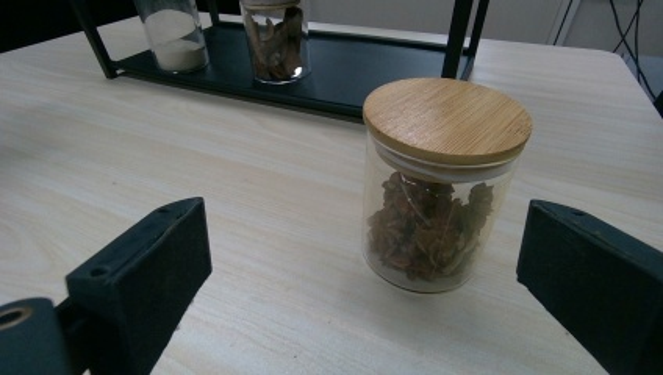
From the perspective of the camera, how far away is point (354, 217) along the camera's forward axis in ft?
0.707

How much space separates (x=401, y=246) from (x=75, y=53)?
1.818 feet

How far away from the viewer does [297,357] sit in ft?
0.491

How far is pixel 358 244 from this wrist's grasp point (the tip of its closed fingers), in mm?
90

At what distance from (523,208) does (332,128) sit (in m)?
0.163

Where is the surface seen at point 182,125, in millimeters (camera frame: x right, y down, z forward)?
(-136, -58, 311)

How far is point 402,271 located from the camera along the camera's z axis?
6.51 inches

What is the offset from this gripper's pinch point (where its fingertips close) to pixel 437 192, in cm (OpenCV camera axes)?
(3.2, -0.7, 1.8)

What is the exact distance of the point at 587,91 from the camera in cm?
35.4

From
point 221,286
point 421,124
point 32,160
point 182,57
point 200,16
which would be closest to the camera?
point 421,124

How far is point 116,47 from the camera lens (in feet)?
1.630

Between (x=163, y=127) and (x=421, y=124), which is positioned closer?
(x=421, y=124)

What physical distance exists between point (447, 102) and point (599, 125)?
243 millimetres

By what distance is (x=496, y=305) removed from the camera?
16.7cm

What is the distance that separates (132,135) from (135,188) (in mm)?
83

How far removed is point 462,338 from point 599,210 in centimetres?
14.0

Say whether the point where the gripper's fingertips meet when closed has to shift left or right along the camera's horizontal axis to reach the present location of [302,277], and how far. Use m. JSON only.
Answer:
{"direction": "left", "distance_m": 0.024}

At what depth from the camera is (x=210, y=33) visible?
1.647 feet

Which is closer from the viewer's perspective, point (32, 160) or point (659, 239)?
point (659, 239)

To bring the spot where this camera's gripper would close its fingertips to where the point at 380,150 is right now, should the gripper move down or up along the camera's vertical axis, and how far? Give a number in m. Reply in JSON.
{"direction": "up", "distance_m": 0.023}

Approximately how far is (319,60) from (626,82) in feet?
1.126

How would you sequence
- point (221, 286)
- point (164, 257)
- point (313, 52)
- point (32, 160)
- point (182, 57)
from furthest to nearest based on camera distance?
point (313, 52) → point (182, 57) → point (32, 160) → point (221, 286) → point (164, 257)

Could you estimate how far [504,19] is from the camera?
143.6cm

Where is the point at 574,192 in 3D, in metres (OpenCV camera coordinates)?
(0.167, 0.003, 0.230)

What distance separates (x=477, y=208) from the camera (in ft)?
0.445

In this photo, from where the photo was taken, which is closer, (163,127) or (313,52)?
(163,127)

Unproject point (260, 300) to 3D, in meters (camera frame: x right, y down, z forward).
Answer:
(-0.035, 0.057, 0.172)
